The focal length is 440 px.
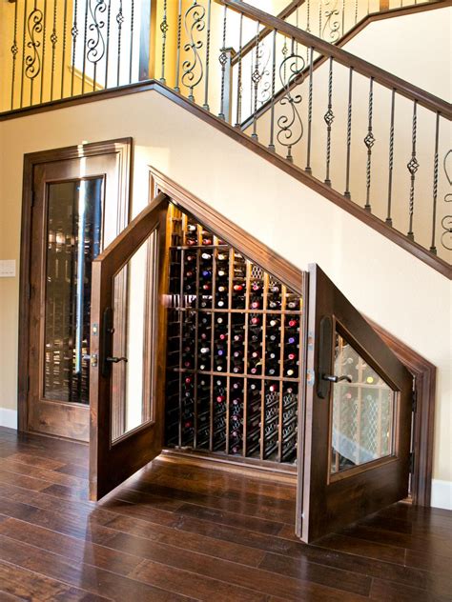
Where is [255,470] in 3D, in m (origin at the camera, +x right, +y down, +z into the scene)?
(0.19, 1.12, 2.91)

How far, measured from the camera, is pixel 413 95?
2443 mm

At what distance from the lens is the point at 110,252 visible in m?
2.41

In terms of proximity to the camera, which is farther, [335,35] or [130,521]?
[335,35]

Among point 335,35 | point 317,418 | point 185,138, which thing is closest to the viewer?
point 317,418

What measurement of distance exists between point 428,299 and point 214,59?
15.8 ft

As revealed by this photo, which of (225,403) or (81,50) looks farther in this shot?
(81,50)

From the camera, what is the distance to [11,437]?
3.45 metres

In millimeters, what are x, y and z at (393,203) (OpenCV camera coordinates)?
(1406, -821, 3686)

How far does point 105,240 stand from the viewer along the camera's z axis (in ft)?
10.8

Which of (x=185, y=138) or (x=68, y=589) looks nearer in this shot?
(x=68, y=589)

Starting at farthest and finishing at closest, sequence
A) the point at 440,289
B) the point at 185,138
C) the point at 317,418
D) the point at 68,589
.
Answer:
the point at 185,138
the point at 440,289
the point at 317,418
the point at 68,589

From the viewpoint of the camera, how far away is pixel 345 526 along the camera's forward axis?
7.22 feet

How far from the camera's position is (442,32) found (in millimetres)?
3609

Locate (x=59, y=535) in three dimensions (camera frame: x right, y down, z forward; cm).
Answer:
(-78, 111, 207)

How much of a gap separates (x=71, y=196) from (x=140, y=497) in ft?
7.52

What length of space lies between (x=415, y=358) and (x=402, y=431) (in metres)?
0.41

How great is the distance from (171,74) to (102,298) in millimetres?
5133

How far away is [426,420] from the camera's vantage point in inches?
98.0

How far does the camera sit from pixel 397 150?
3.62m

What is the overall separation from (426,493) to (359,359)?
2.93 feet

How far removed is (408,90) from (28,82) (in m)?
3.69

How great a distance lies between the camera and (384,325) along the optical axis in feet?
8.42
